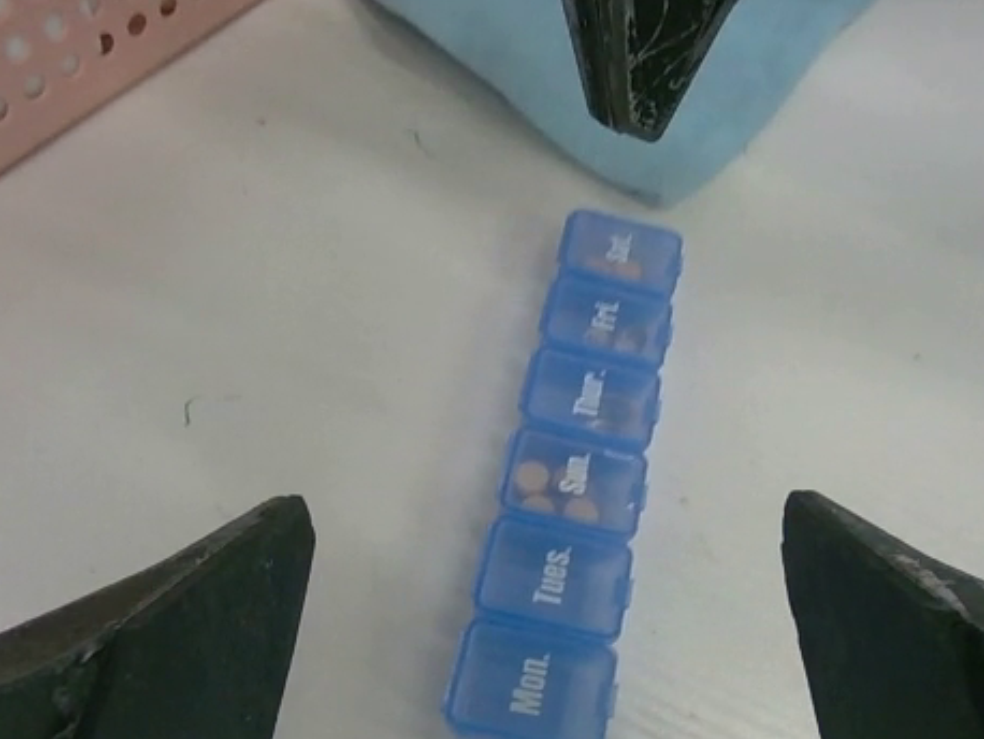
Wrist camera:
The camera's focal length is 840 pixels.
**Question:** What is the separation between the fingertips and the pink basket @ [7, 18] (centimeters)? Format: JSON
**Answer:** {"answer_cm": 23.9}

